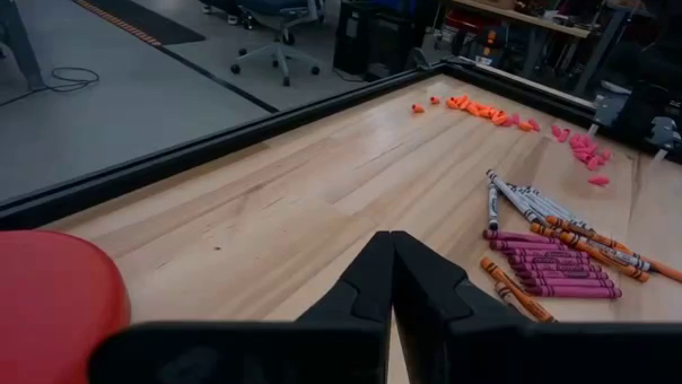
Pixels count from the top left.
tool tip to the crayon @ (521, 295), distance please The gap is 0.23 meters.
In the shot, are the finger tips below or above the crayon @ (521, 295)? In the shot, the finger tips are above the crayon @ (521, 295).
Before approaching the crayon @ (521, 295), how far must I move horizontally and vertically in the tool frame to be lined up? Move the gripper 0.12 meters right and 0.13 meters down.
